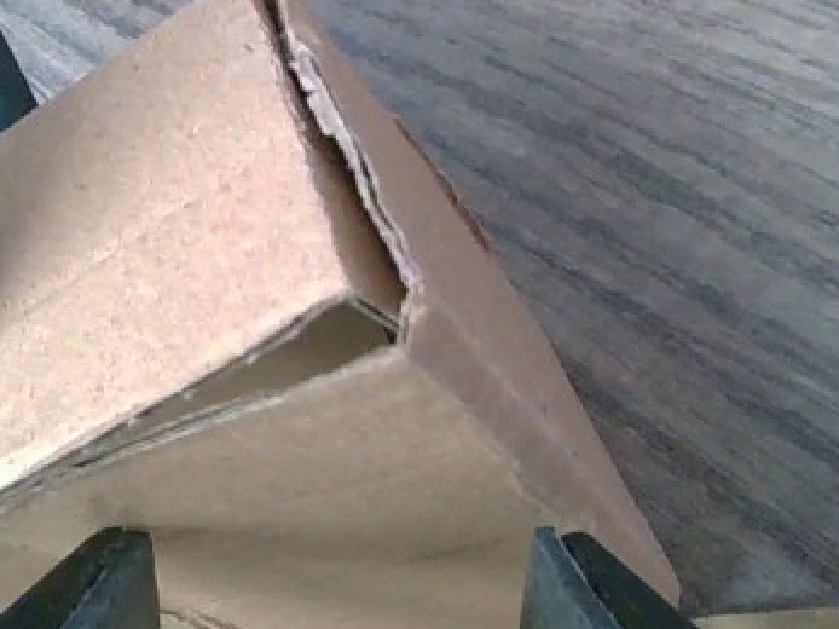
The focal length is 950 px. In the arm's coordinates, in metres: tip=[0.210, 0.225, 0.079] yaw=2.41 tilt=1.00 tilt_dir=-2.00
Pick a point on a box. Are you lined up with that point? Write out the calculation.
Box: pixel (228, 330)
Going straight down, the gripper lands at: (407, 611)
Gap right in the picture: about 0.004 m
Gap up in the picture: about 0.015 m
Picture right, in the arm's axes = (cos(yaw), sin(yaw)) = (cos(2.41), sin(2.41)) = (-0.744, 0.668)
Picture up, in the arm's axes = (-sin(yaw), cos(yaw)) = (-0.668, -0.744)
Move = gap right * picture right + gap up * picture up = 0.004 * (-0.744, 0.668) + 0.015 * (-0.668, -0.744) = (-0.013, -0.008) m
Goal = tip + move = (0.210, 0.225) + (-0.013, -0.008) = (0.197, 0.217) m
Length of the move = sqrt((-0.013)^2 + (-0.008)^2) = 0.015 m
Lined up (within 0.02 m)? 0.015 < 0.02, so yes
